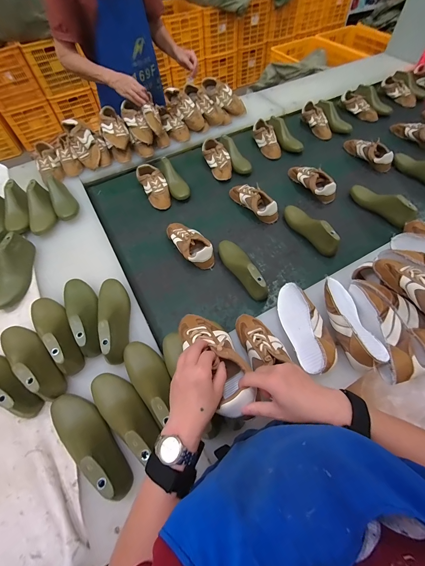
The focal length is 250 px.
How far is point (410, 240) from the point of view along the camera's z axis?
613 mm

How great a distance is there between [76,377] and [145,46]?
4.422 ft

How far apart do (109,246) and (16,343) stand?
1.242ft

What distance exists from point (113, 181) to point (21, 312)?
0.643 m

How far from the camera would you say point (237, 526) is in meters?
0.183

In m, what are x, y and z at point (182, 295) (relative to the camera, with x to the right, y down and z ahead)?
(-0.087, 0.038, 0.741)

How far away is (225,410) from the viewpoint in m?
0.359

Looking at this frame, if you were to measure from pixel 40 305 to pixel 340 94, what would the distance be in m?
1.638

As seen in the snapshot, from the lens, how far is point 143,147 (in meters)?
1.046

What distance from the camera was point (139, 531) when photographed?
28.2 centimetres

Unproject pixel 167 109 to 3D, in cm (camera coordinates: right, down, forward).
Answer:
(-20.2, -77.9, 112.6)

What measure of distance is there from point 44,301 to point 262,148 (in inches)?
40.33

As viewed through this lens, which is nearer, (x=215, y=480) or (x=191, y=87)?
(x=215, y=480)

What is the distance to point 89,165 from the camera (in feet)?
3.274

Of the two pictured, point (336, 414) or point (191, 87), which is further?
point (191, 87)

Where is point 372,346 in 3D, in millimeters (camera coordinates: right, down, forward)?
(342, 136, 527)

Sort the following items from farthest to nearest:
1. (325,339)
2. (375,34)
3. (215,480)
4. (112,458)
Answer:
(375,34) > (325,339) > (112,458) > (215,480)

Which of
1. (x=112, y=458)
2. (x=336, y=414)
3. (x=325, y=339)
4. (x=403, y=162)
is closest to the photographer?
(x=336, y=414)

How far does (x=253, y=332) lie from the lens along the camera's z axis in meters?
0.576

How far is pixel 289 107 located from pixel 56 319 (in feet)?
4.741

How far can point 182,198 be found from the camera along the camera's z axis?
0.916 meters

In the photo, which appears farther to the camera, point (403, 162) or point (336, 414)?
point (403, 162)

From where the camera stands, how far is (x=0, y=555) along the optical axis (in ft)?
1.432
